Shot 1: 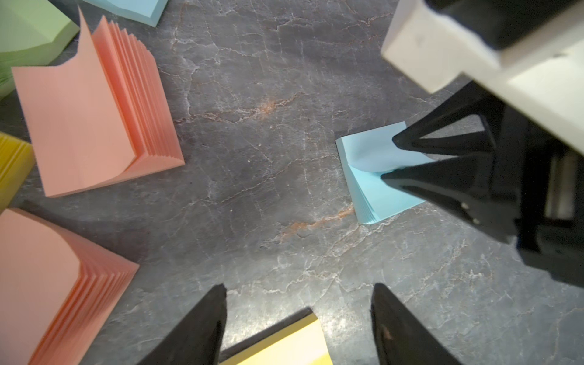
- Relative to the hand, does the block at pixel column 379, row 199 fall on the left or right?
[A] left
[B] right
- [B] right
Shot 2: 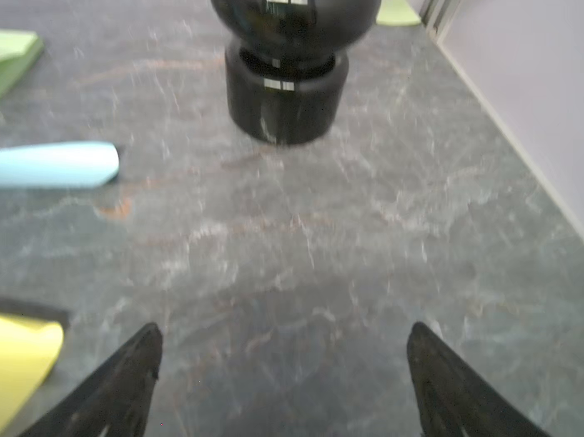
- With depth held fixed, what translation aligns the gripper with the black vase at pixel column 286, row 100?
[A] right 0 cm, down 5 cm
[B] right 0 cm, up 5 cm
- [B] right 0 cm, up 5 cm
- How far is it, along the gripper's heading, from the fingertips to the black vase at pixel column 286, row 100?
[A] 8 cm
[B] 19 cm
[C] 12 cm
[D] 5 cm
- [C] 12 cm
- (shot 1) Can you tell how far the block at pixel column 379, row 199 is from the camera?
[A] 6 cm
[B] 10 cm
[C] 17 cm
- [C] 17 cm
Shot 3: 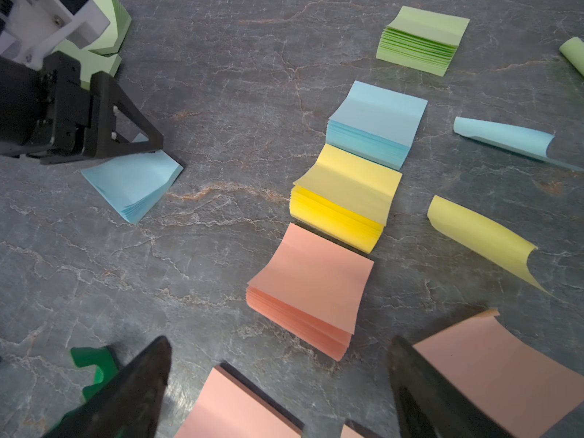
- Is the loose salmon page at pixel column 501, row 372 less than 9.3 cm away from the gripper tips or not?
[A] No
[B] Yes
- [A] No
